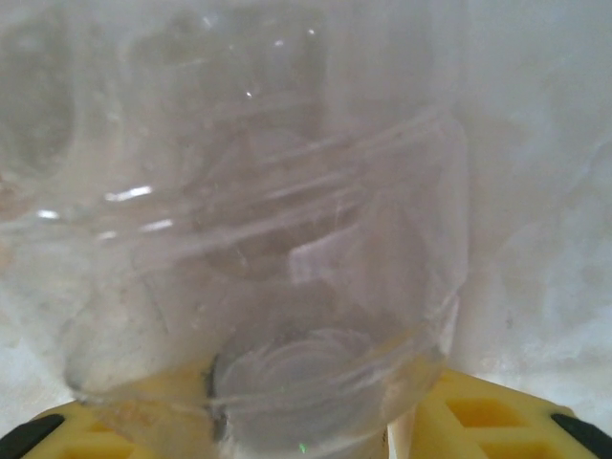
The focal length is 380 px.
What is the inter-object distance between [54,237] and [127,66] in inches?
1.74

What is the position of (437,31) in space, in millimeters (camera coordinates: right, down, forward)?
(29, -45, 82)

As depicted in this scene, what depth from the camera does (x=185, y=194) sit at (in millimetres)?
88

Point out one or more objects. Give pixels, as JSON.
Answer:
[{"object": "see-through bottle", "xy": [287, 239]}]

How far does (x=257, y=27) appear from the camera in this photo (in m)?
0.081

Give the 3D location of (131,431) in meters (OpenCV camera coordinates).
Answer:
(-0.029, 0.033, 0.061)

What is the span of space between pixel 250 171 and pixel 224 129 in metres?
0.011

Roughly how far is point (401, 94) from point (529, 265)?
0.053 metres

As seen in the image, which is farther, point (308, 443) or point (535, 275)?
point (535, 275)

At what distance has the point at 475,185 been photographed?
0.089 metres

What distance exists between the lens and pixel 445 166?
8.7 cm

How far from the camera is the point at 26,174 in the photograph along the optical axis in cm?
8.6

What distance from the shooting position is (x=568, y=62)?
8.4 cm

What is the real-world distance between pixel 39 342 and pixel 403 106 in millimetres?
106

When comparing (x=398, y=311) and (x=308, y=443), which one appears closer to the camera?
(x=308, y=443)

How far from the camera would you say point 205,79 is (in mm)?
83

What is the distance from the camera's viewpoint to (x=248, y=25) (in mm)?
81
